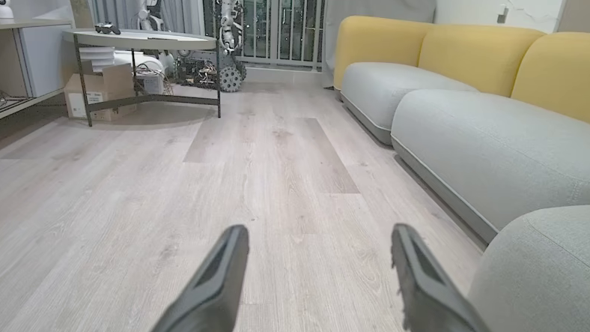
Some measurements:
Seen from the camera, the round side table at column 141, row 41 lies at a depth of 1946 mm.
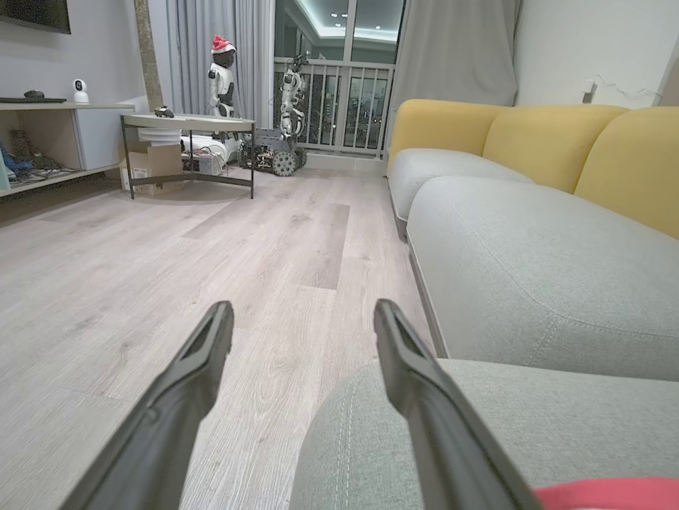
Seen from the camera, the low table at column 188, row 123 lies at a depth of 1830 mm.
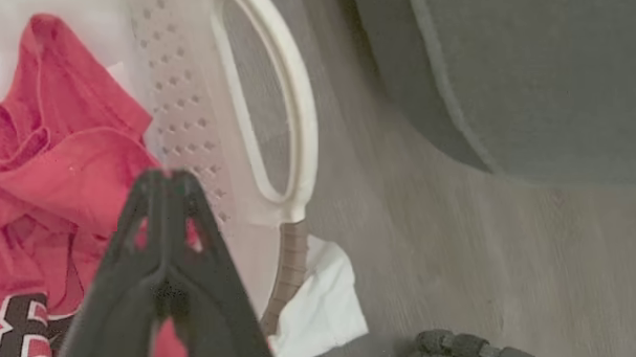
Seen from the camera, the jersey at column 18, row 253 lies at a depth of 243 mm.
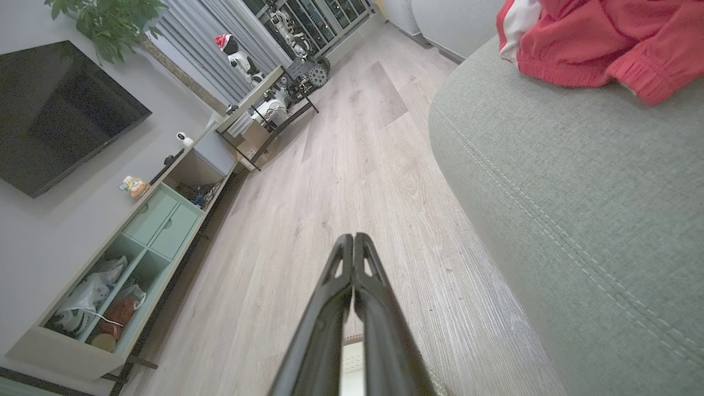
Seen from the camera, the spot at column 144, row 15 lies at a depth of 2370 mm.
